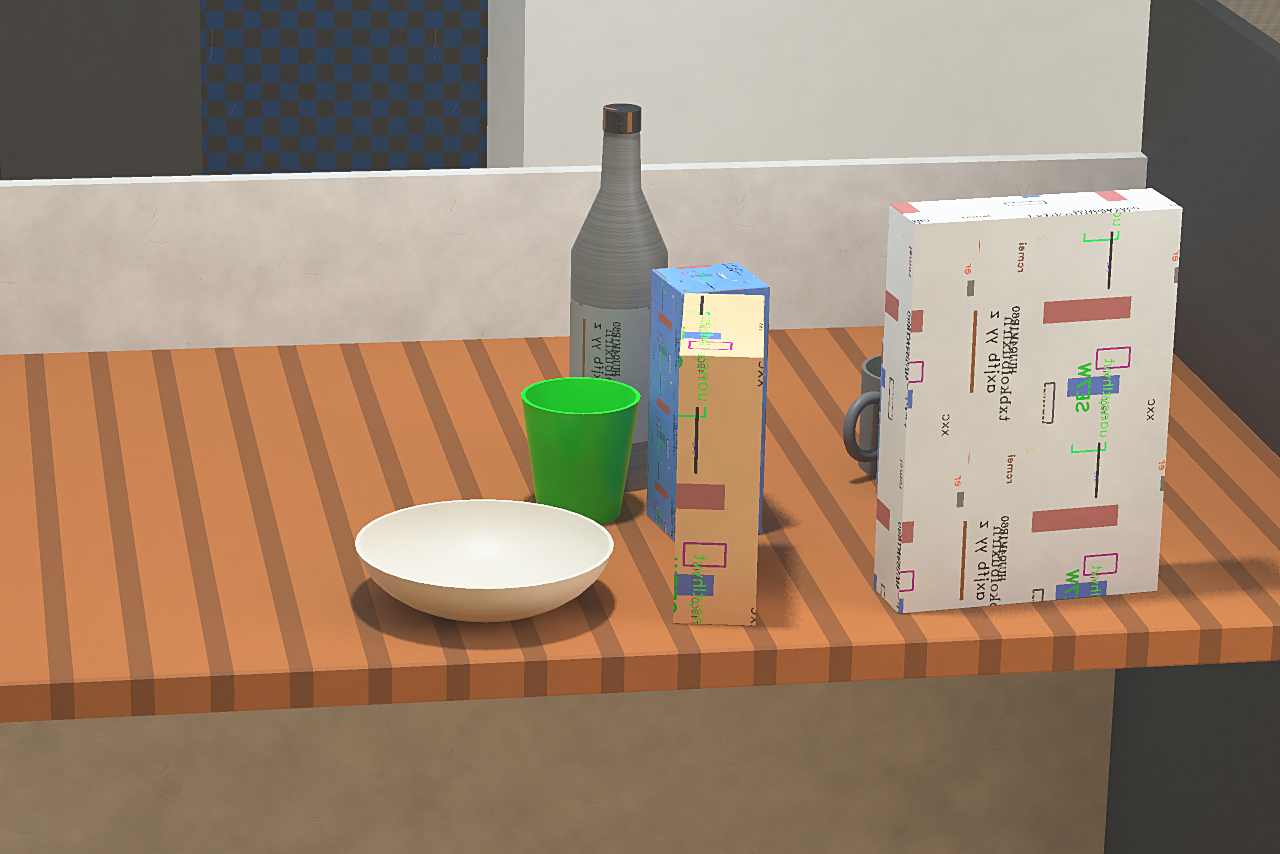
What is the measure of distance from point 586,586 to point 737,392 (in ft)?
0.590

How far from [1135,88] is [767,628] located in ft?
7.904

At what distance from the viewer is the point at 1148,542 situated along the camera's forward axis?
283.8 cm

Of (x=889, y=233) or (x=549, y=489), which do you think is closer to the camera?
(x=889, y=233)

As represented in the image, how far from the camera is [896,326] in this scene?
2758mm

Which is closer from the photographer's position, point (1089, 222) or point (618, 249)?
point (1089, 222)

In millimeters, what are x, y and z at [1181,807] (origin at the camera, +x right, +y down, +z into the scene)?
(483, 339, 3444)

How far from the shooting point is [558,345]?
3405 mm

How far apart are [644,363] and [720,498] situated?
0.294 m

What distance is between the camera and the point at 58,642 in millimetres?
2715

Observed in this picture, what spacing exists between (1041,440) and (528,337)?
29.65 inches

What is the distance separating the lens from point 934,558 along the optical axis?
9.160ft

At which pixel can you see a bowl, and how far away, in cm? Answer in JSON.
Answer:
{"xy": [484, 557], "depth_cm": 286.3}

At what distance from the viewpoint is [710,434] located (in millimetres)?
2725

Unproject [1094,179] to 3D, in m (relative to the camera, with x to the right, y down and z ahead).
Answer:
(0.408, -0.222, 3.471)

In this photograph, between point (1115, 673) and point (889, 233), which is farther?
point (1115, 673)

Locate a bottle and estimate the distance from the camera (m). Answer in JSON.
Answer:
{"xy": [617, 277], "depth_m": 2.983}

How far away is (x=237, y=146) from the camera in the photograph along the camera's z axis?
6231 millimetres

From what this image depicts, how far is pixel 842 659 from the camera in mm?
2746
